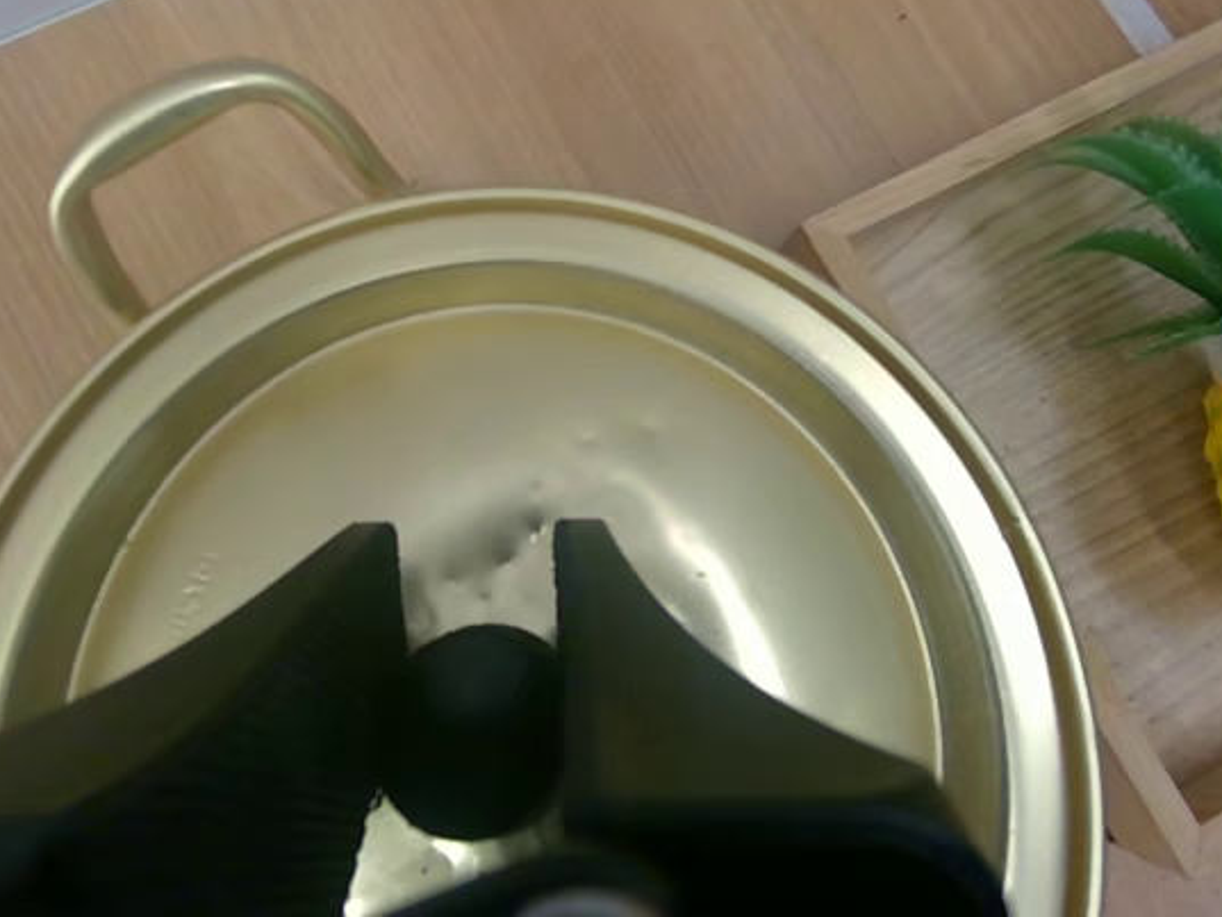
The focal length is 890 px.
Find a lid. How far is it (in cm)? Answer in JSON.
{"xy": [469, 369], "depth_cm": 15.1}
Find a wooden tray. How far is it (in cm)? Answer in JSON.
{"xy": [945, 246], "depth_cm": 22.5}
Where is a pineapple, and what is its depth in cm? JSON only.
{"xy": [1214, 183], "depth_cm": 17.7}
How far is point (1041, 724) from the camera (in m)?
0.14
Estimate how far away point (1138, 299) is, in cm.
22.4
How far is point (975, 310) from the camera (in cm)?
22.2
